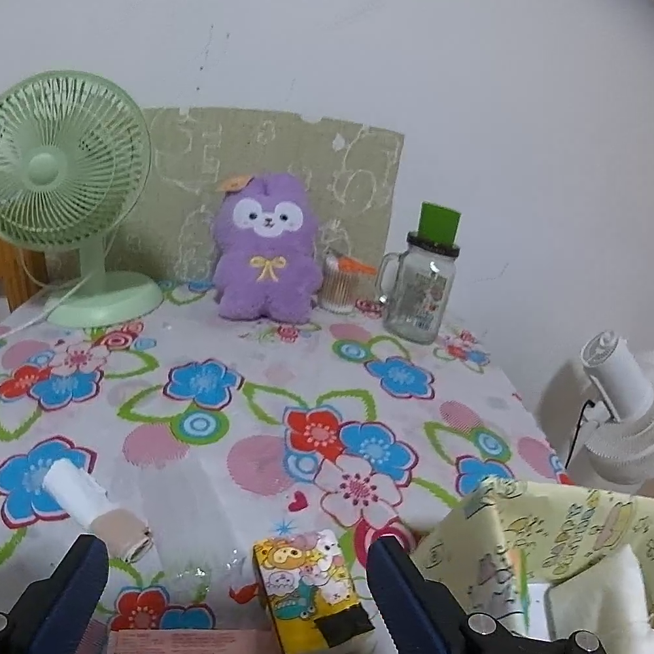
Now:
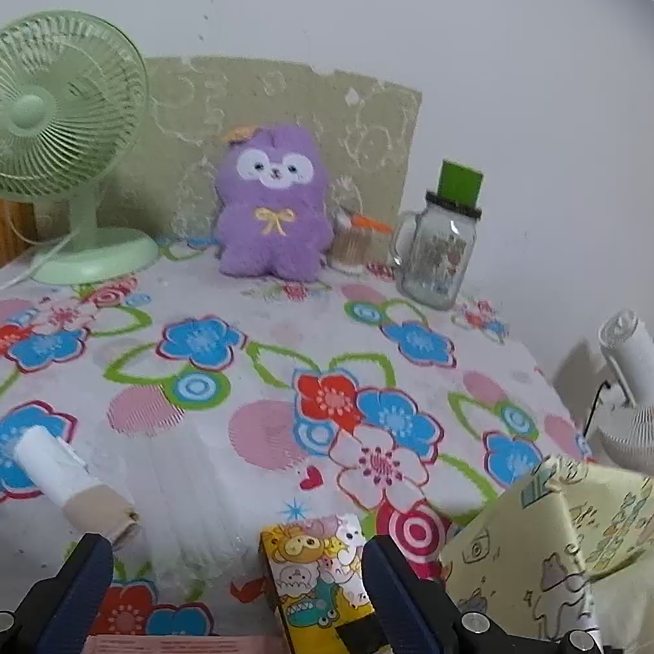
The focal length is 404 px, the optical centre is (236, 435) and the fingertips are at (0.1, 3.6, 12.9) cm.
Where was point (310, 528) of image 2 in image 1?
[294, 541]
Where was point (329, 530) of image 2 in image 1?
[310, 543]
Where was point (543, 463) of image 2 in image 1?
[484, 482]
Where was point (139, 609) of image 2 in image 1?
[154, 609]
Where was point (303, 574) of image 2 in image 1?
[288, 578]
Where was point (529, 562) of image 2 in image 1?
[470, 563]
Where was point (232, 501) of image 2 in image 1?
[230, 521]
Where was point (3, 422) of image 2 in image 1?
[30, 455]
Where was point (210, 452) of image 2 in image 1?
[212, 481]
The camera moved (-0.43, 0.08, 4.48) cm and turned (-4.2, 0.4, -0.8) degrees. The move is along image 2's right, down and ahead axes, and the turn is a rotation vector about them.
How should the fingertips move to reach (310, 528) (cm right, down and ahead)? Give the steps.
In image 1: (294, 541)
Lens distortion: small
With the camera's turn undone = (294, 541) rotated by (4.2, -0.4, 0.8) degrees = (289, 511)
Parallax in x = 289 − 310 = -21 px
Pixels from centre = 289 − 236 = 53 px
Depth = (focal length × move right − pixels from centre × move ahead) ÷ parallax = (404 × (-0.43) − 53 × 4.48) ÷ (-21) = (-173.72 − 237.44) ÷ (-21) = -411.16 ÷ (-21) = 19.6 cm
Right of the camera ≈ 3.7 cm
Down from the camera ≈ 4.7 cm
Offset = (right, down, depth) − fingertips = (3.7, 4.7, 19.6) − (0.1, 3.6, 12.9) = (3.6, 1.1, 6.7) cm
Is that point where the fingertips would close? no
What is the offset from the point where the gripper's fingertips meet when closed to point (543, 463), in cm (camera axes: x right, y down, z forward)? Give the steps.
In image 1: (484, 482)
Lens distortion: too large to triangulate
Depth ≈ 12.5 cm
Right of the camera ≈ 12.1 cm
Down from the camera ≈ 1.1 cm
Offset = (right, down, depth) − fingertips = (12.1, 1.1, 12.5) − (0.1, 3.6, 12.9) = (12.0, -2.5, -0.4) cm
Is that point where the fingertips would close? no
